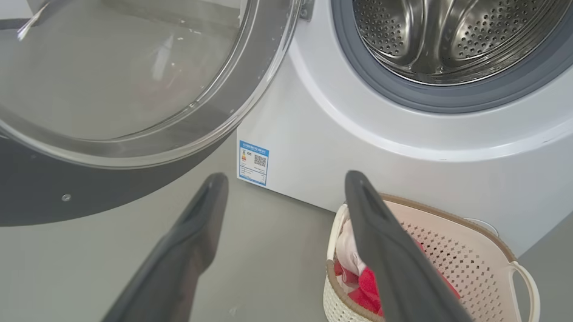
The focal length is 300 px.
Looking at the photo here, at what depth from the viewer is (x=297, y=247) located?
0.628 meters

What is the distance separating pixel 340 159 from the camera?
62.0cm

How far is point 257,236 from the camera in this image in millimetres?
630

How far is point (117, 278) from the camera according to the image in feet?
1.690

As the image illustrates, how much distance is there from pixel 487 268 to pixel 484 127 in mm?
268

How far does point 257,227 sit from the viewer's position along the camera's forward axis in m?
0.646

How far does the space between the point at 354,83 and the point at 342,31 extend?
9.4 cm

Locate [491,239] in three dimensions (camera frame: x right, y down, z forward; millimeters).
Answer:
(370, 142, 536)

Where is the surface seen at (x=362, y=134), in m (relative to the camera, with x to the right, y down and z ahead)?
(0.146, -0.052, 0.573)

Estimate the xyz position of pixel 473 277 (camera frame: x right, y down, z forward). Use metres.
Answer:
(0.358, 0.224, 0.570)

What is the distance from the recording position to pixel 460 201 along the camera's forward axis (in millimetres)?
557

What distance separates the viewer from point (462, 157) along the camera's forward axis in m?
0.514

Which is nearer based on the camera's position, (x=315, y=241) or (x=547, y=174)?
(x=547, y=174)

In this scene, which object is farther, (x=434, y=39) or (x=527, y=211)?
(x=434, y=39)

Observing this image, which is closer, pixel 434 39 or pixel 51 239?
pixel 51 239

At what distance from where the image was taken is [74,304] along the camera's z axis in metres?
0.474

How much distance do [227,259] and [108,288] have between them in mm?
204

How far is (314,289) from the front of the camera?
57.1 centimetres

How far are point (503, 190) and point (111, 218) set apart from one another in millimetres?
731

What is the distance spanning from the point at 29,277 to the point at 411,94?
71.8 cm

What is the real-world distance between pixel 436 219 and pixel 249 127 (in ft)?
1.357
